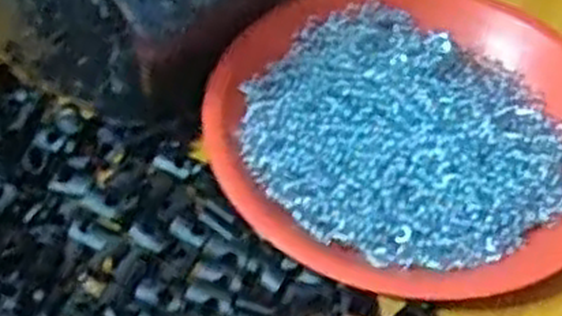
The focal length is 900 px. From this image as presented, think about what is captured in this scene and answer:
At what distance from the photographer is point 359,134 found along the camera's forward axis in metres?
0.41

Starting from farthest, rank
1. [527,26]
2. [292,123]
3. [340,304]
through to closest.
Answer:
[527,26], [292,123], [340,304]

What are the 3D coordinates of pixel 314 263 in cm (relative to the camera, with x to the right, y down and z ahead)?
(1.4, 4.3, 36.6)

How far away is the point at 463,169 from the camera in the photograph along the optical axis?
0.39 metres

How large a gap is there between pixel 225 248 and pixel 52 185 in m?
0.09

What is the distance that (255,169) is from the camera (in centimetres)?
40.1

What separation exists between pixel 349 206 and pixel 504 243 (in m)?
0.07

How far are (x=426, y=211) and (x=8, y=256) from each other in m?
0.17

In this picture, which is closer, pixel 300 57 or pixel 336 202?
pixel 336 202

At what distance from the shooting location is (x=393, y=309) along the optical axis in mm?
373

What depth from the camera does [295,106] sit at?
42.2 cm

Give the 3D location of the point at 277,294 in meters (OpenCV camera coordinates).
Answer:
(-0.001, 0.057, 0.376)

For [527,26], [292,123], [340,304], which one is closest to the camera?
[340,304]

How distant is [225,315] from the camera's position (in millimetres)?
370

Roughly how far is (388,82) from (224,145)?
86mm

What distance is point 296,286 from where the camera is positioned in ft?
1.24

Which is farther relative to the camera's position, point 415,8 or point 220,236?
point 415,8

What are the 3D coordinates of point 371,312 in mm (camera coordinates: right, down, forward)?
(38, 64, 370)

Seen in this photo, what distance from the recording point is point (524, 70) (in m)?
0.46

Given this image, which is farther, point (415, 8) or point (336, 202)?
point (415, 8)

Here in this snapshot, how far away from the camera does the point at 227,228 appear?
0.40 meters

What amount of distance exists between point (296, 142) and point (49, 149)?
0.11 metres

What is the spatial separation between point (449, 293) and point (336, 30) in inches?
6.09
